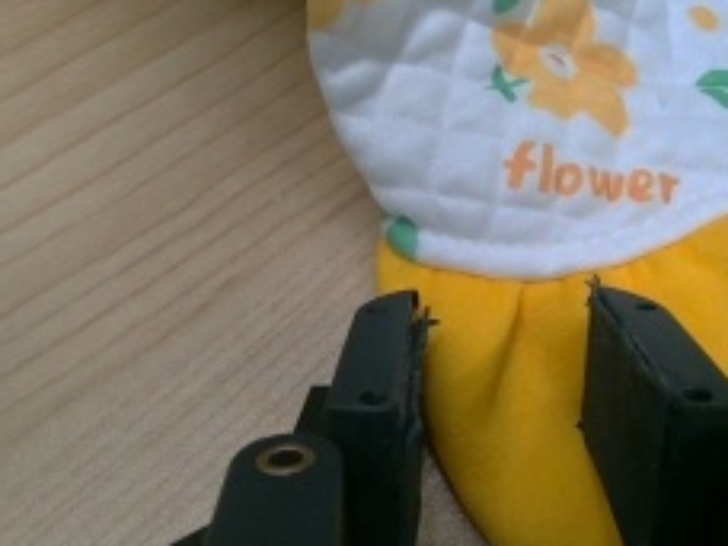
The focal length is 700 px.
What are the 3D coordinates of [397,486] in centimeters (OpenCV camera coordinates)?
(0.4, 2.3, 7.3)

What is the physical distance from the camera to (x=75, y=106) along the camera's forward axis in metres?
0.146

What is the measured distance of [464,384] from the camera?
0.092m

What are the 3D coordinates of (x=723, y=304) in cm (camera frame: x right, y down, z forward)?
(5.2, 0.5, 9.5)

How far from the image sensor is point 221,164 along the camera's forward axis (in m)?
0.137

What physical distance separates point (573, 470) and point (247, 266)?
6.8 cm

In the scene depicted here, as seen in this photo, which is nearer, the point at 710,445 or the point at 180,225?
the point at 710,445

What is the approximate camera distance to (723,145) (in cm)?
12.2

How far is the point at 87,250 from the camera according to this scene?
0.429 ft

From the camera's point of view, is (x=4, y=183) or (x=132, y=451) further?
(x=4, y=183)

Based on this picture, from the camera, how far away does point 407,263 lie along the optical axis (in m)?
0.116

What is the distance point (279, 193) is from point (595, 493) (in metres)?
0.079

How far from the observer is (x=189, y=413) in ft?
0.379

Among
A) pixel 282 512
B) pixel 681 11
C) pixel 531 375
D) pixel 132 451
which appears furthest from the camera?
pixel 681 11

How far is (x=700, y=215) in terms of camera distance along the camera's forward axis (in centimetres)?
11.7

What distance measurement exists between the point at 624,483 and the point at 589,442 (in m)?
0.011

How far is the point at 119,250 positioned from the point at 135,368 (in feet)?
0.076

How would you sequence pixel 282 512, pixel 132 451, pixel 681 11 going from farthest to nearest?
pixel 681 11 → pixel 132 451 → pixel 282 512

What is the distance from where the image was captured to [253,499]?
2.49 inches

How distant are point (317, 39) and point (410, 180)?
27mm

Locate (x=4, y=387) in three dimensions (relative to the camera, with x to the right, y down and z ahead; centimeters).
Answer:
(-5.9, 1.9, 12.0)

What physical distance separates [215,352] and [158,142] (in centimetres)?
4.6

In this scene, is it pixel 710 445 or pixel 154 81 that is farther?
pixel 154 81
